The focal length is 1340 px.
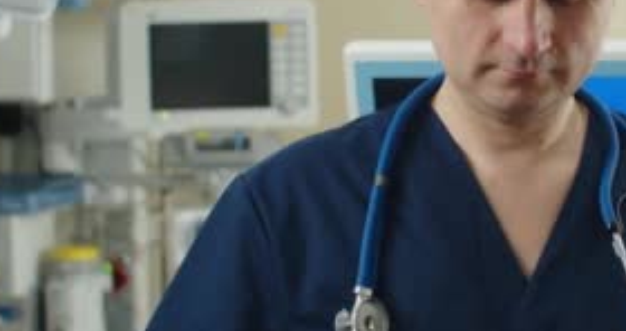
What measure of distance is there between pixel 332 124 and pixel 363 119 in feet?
6.51

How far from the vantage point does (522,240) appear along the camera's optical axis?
1130 millimetres

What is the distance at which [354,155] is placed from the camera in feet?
3.84

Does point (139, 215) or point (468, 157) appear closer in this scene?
point (468, 157)

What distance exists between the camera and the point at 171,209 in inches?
112

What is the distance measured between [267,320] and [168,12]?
4.92ft

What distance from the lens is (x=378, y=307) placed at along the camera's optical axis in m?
1.07

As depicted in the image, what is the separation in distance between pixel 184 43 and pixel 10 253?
50 centimetres

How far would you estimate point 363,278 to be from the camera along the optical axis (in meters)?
1.07

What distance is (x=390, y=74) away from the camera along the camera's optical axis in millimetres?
1565

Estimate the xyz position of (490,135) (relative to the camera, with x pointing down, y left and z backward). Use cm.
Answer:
(-3, -15, -113)

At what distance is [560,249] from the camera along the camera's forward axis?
3.66 feet

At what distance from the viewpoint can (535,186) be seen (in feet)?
3.75

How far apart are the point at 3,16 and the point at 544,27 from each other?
1.52 feet

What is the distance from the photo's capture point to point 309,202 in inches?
45.0

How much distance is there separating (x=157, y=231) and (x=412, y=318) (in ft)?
6.00

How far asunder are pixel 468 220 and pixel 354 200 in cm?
10

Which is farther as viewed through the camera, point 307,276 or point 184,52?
point 184,52

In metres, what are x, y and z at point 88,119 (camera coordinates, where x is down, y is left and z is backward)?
(-0.09, 0.42, -2.53)

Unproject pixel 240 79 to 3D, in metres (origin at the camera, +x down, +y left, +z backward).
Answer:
(-0.16, 0.14, -2.58)

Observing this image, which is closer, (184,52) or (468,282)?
(468,282)
